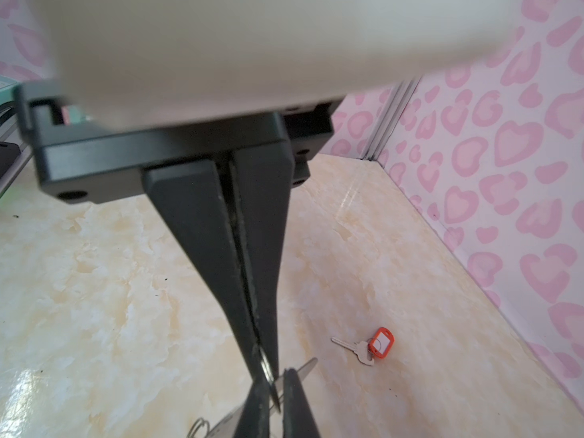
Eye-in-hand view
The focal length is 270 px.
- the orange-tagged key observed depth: 33 cm
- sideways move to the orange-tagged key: 14 cm right
